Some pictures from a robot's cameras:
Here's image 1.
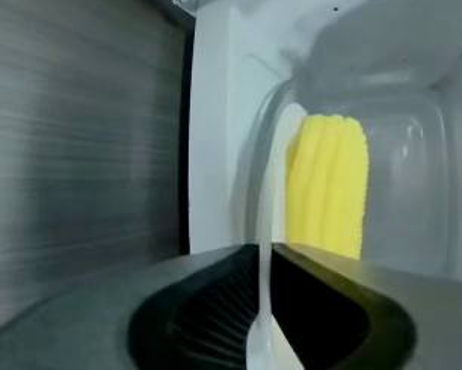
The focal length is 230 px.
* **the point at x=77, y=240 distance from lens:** 10.2 centimetres
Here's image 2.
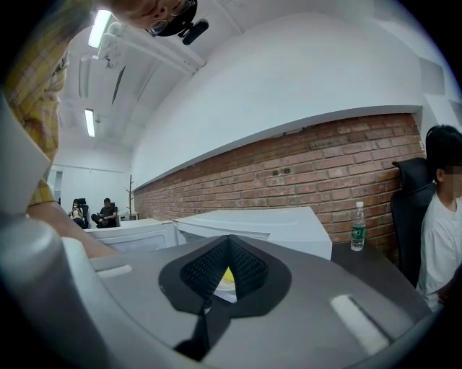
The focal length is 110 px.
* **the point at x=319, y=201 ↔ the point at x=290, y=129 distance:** 42.1 centimetres
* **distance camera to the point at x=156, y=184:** 169.5 centimetres
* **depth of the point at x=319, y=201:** 48.4 centimetres
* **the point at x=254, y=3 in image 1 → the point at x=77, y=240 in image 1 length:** 16.0 centimetres
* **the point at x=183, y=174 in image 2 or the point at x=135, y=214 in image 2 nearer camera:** the point at x=183, y=174 in image 2
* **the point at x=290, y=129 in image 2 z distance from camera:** 53.2 centimetres
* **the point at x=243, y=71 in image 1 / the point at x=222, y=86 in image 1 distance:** 2.1 centimetres
